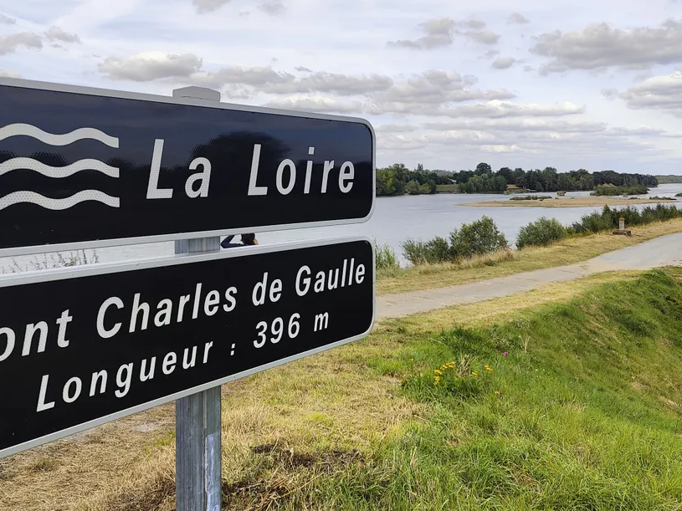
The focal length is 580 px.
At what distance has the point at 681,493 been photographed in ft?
9.24

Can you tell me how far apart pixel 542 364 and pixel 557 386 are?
158 centimetres

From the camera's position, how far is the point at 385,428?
3.54m

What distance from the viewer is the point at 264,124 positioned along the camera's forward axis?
68.4 inches

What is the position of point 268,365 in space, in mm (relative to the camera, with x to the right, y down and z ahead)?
(-224, 341, 1800)

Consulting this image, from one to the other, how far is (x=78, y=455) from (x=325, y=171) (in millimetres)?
2565

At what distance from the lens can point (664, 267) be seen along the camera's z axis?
20081mm

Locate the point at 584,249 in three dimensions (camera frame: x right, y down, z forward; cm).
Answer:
(937, -23, 2227)

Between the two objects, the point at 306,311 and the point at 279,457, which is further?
the point at 279,457

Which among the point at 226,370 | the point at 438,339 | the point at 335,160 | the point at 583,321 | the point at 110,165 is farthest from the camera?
the point at 583,321

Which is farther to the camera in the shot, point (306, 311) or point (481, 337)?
point (481, 337)

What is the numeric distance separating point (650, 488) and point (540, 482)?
1.76 feet

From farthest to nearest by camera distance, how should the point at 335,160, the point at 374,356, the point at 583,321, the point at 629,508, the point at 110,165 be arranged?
the point at 583,321, the point at 374,356, the point at 629,508, the point at 335,160, the point at 110,165

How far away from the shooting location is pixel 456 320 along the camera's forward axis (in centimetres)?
819

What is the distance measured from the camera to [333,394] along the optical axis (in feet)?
14.2

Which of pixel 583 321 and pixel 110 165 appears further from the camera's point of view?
pixel 583 321

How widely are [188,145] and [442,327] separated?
6322mm

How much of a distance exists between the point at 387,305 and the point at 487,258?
8.66 metres

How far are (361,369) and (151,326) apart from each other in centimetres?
375

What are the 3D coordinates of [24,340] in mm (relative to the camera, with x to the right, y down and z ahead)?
(-662, 179, 1229)

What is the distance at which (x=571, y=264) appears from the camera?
18437 mm

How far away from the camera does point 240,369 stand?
1.72m

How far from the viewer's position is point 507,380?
506 cm
